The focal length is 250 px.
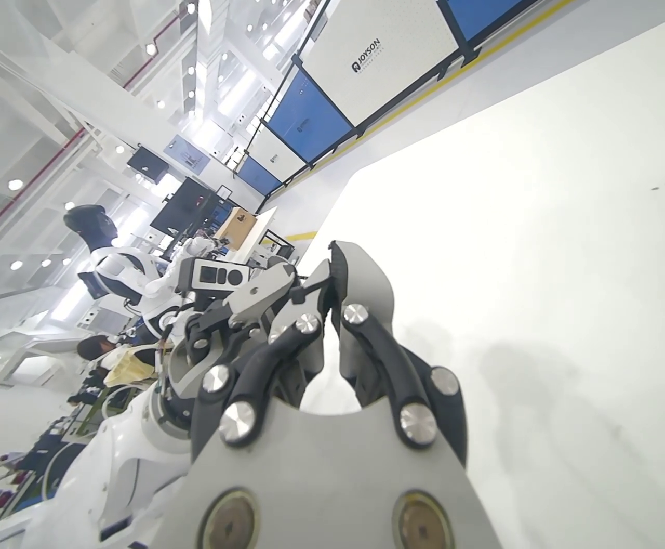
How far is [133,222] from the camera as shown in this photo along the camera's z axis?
486.4cm

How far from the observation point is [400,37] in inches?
77.18

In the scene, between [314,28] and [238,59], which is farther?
[238,59]

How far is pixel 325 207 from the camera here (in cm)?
260.0

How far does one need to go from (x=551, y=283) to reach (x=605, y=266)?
0.034 meters

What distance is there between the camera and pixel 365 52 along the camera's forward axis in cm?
217.4

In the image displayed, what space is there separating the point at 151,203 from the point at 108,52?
8.857 ft

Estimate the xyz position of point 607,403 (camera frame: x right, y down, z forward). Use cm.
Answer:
(16.6, 8.8, 14.4)

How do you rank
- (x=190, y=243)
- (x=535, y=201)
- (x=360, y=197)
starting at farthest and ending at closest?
(x=190, y=243)
(x=360, y=197)
(x=535, y=201)

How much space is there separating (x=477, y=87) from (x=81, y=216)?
2.563 meters

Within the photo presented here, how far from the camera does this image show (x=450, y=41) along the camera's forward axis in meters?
1.849

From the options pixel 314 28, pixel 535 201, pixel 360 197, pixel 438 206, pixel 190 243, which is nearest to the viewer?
pixel 535 201

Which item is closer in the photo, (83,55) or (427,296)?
(427,296)

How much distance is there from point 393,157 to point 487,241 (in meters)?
0.372

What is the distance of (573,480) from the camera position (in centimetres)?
13.7

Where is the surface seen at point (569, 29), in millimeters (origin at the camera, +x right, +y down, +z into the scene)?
(1223, -1234, 1233)

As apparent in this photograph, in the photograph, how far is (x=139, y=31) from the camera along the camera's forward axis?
13.920 ft

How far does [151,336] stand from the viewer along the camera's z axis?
150.7cm

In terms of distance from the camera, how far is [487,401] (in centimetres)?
18.8

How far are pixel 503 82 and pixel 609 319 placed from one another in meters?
1.869

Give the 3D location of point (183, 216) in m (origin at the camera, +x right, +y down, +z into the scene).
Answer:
(-2.961, -0.881, 4.429)

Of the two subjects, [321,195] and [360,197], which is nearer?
[360,197]

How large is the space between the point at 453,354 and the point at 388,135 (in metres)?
2.491
